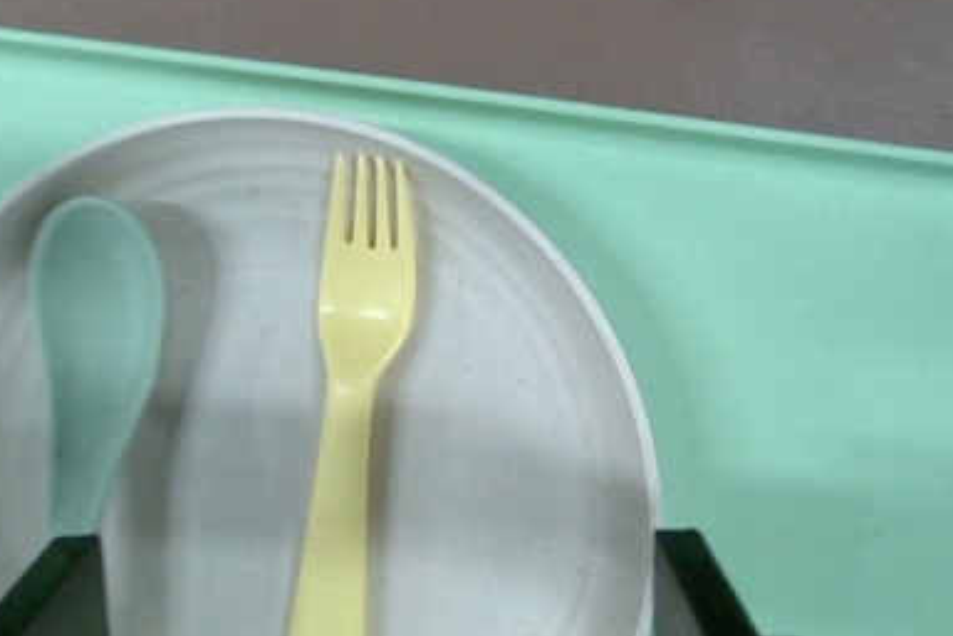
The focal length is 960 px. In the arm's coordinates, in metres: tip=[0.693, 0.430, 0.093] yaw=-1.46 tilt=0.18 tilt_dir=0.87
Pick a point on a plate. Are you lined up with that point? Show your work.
Plate: pixel (511, 399)
Spot straight below the gripper: (442, 437)
Offset right in the picture: about 0.018 m
Offset up in the picture: about 0.010 m
Picture right, in the arm's axes = (cos(yaw), sin(yaw)) = (cos(-1.46), sin(-1.46)) = (0.111, -0.994)
Picture up, in the arm's axes = (-sin(yaw), cos(yaw)) = (0.994, 0.111)
Move = offset right * picture right + offset up * picture up = 0.018 * (0.111, -0.994) + 0.010 * (0.994, 0.111) = (0.012, -0.017) m
Target = tip + move = (0.693, 0.430) + (0.012, -0.017) = (0.705, 0.413) m
Distance to move = sqrt(0.012^2 + (-0.017)^2) = 0.021 m
Lined up (within 0.02 m)? 0.021 >= 0.02, so no
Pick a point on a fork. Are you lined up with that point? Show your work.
Fork: pixel (352, 451)
Spot straight below the gripper: (442, 437)
Offset right in the picture: about -0.021 m
Offset up in the picture: about -0.002 m
Picture right, in the arm's axes = (cos(yaw), sin(yaw)) = (cos(-1.46), sin(-1.46)) = (0.111, -0.994)
Picture up, in the arm's axes = (-sin(yaw), cos(yaw)) = (0.994, 0.111)
Move = offset right * picture right + offset up * picture up = -0.021 * (0.111, -0.994) + (-0.002) * (0.994, 0.111) = (-0.004, 0.021) m
Target = tip + move = (0.693, 0.430) + (-0.004, 0.021) = (0.689, 0.451) m
Distance to move = sqrt((-0.004)^2 + 0.021^2) = 0.021 m
Lined up (within 0.02 m)? 0.021 >= 0.02, so no
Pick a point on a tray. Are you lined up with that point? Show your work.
Tray: pixel (934, 350)
Spot straight below the gripper: (442, 437)
Offset right in the picture: about 0.125 m
Offset up in the picture: about 0.021 m
Picture right, in the arm's axes = (cos(yaw), sin(yaw)) = (cos(-1.46), sin(-1.46)) = (0.111, -0.994)
Picture up, in the arm's axes = (-sin(yaw), cos(yaw)) = (0.994, 0.111)
Move = offset right * picture right + offset up * picture up = 0.125 * (0.111, -0.994) + 0.021 * (0.994, 0.111) = (0.035, -0.122) m
Target = tip + move = (0.693, 0.430) + (0.035, -0.122) = (0.728, 0.308) m
Distance to move = sqrt(0.035^2 + (-0.122)^2) = 0.127 m
Lined up (within 0.02 m)? 0.127 >= 0.02, so no
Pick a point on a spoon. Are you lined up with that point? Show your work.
Spoon: pixel (97, 325)
Spot straight below the gripper: (442, 437)
Offset right in the picture: about -0.090 m
Offset up in the picture: about 0.030 m
Picture right, in the arm's axes = (cos(yaw), sin(yaw)) = (cos(-1.46), sin(-1.46)) = (0.111, -0.994)
Picture up, in the arm's axes = (-sin(yaw), cos(yaw)) = (0.994, 0.111)
Move = offset right * picture right + offset up * picture up = -0.090 * (0.111, -0.994) + 0.030 * (0.994, 0.111) = (0.020, 0.093) m
Target = tip + move = (0.693, 0.430) + (0.020, 0.093) = (0.713, 0.523) m
Distance to move = sqrt(0.020^2 + 0.093^2) = 0.095 m
Lined up (within 0.02 m)? 0.095 >= 0.02, so no
